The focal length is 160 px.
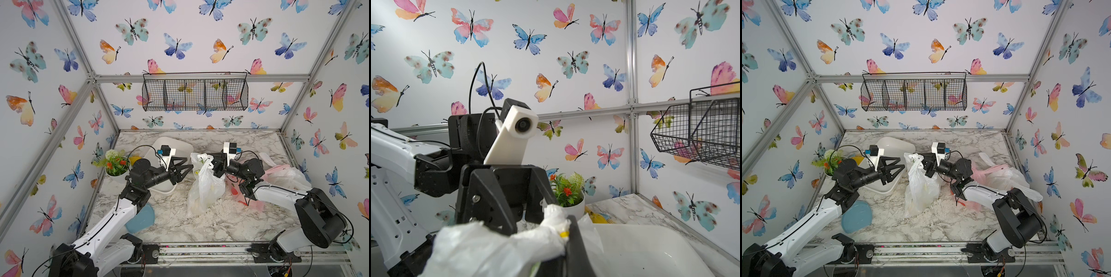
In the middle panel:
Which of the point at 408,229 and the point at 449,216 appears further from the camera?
the point at 449,216

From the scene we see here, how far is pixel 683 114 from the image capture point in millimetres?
504

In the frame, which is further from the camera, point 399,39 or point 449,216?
point 449,216

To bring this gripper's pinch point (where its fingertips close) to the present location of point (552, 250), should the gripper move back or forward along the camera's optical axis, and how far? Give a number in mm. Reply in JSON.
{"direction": "back", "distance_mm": 28}

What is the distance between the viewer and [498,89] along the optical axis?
2.127 feet

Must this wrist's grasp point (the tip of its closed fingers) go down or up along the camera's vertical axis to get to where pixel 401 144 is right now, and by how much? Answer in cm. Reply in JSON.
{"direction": "up", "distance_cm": 4.1}

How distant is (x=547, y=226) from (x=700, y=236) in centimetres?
66.7

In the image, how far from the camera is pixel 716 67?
1.342ft

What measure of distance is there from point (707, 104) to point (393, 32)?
1.013 metres

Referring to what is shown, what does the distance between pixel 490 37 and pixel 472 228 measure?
72.2 centimetres

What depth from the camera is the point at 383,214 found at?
31.2cm

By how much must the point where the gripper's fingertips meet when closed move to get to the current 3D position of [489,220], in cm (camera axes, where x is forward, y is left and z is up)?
(5.0, 6.4, -2.1)

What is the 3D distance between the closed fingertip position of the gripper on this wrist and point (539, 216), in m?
0.097

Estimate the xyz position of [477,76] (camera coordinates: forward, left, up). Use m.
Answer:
(0.625, 0.307, 0.232)

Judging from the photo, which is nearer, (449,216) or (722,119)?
(722,119)

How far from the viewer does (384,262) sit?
11.62 inches

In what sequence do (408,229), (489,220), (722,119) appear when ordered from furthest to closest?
(722,119) > (408,229) > (489,220)

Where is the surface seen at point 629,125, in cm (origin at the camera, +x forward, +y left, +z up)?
(75.0, -36.5, 6.2)

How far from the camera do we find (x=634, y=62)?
0.688 m

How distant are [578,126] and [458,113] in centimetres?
50.3

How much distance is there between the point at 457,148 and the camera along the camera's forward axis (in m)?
0.240

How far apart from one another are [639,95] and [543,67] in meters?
0.448

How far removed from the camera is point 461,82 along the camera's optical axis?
614 mm

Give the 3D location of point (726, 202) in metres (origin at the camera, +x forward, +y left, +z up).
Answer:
(0.424, -0.485, -0.170)

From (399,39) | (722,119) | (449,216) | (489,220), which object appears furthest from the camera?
(449,216)

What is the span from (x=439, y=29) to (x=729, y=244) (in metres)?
1.137

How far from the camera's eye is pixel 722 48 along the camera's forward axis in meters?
0.390
